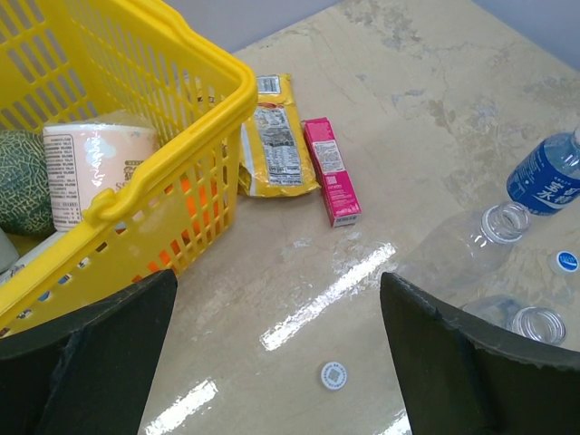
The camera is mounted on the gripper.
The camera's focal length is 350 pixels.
z offset the spot at (372, 24) from the spot at (371, 186): 160 millimetres.
d(the spot at (281, 297), the spot at (70, 145)): 279 millimetres.
more distant: the spot at (385, 235) or the spot at (70, 145): The spot at (385, 235).
lens-to-spot at (244, 98) distance: 258 millimetres.
